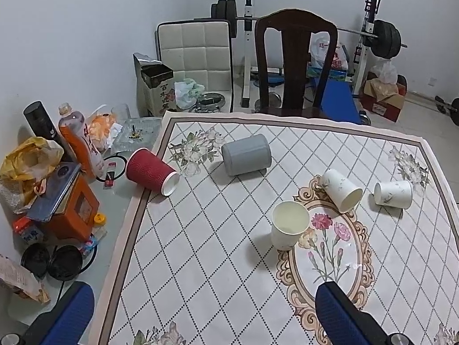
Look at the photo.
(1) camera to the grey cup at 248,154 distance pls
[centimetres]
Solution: ~60.7 cm.
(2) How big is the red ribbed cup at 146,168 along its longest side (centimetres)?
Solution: ~12.8 cm.
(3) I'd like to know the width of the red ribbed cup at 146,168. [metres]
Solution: ~0.074 m.
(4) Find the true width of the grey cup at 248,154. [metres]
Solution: ~0.080 m.
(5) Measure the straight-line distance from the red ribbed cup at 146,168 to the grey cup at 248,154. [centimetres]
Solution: ~23.7 cm.
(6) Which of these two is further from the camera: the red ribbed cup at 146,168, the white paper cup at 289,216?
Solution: The red ribbed cup.
